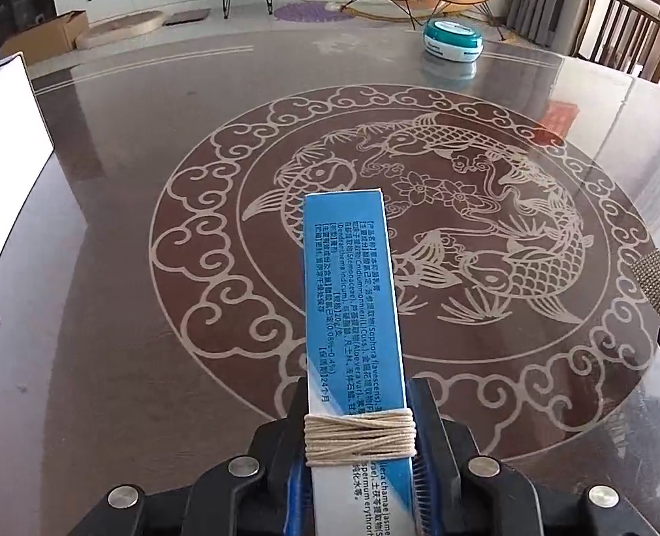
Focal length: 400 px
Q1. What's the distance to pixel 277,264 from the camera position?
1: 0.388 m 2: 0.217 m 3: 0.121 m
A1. 2

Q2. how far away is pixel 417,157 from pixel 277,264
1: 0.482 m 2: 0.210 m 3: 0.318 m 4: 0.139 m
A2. 4

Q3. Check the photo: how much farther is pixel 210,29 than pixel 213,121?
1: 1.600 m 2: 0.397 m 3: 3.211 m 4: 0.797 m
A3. 1

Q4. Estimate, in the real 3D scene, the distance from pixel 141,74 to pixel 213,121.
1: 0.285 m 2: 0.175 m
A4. 2

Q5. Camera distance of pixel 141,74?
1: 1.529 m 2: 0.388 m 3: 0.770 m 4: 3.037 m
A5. 2

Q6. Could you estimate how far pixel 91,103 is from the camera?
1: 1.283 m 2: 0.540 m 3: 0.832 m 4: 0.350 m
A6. 4

